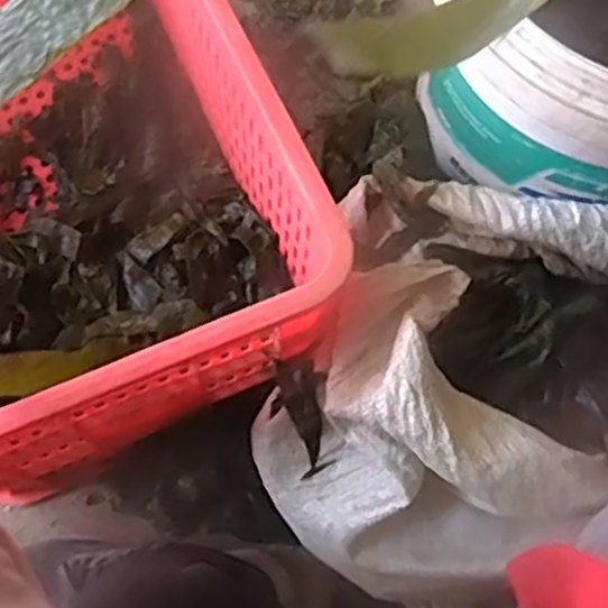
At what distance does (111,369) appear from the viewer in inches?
19.56

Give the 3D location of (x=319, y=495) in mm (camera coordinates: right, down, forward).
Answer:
(9, 144, 622)

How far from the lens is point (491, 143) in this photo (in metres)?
0.616

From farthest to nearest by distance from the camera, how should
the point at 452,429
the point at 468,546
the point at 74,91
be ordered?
the point at 74,91 > the point at 468,546 > the point at 452,429

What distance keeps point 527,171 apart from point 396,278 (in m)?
0.144

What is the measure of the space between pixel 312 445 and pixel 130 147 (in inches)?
15.43

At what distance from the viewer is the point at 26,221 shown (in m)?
0.808

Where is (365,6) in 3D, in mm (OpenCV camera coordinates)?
(71, -349, 896)

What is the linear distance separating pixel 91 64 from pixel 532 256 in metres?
0.537

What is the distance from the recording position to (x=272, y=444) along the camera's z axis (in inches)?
24.44

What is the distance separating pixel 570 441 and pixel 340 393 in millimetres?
162

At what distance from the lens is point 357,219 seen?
658mm

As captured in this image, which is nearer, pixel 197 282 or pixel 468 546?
pixel 468 546

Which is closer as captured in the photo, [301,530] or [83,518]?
[301,530]

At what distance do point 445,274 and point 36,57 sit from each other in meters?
0.386

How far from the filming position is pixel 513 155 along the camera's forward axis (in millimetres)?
608

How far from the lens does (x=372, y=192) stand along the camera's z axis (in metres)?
0.655

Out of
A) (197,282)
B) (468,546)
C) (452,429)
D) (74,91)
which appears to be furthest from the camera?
(74,91)

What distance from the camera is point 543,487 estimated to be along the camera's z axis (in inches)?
20.74

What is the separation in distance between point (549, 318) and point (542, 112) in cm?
15.0

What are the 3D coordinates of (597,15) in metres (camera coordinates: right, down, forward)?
(0.212, -0.211, 0.573)

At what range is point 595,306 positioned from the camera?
0.605 metres

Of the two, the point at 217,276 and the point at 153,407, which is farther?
the point at 217,276
